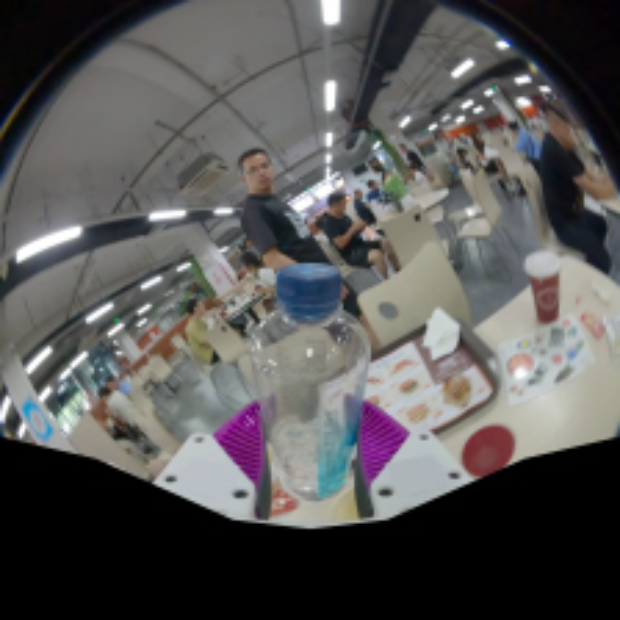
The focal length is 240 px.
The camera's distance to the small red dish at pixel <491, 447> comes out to 22.5 centimeters.
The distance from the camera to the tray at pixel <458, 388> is 35.5 centimeters.
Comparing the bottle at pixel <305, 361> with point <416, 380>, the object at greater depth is point <416, 380>.
